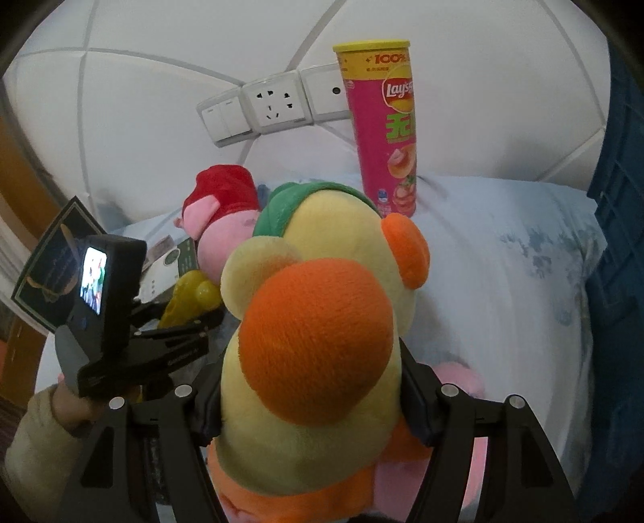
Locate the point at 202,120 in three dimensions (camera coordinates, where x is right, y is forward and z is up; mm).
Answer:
(-181, 306, 242)

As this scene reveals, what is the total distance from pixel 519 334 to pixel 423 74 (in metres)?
0.318

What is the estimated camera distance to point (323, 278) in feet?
0.250

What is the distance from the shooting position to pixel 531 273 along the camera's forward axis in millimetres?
195

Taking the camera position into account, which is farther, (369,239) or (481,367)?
(481,367)

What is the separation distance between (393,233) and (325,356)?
0.077m

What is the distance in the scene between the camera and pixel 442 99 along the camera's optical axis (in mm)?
239

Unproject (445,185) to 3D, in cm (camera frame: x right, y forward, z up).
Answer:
(17.8, 30.0, 12.4)

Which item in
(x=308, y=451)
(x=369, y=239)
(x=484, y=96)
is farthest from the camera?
(x=484, y=96)

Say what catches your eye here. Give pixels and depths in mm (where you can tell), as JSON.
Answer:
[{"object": "yellow plush duck", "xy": [317, 362], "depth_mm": 65}, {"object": "black card", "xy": [60, 257]}, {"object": "pink chips can", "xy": [382, 124], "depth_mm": 186}, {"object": "wall sockets", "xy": [273, 105], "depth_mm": 283}, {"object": "blue container", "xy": [620, 281]}]

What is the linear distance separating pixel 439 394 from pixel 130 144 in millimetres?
569

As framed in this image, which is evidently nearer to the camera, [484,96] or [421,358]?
[421,358]

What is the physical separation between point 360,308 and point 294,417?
0.131ft

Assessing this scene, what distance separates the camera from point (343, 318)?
0.069 meters

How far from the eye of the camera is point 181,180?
16.06 inches

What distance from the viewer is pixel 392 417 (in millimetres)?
83

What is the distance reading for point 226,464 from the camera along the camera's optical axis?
0.239 feet

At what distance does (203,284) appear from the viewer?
0.772ft
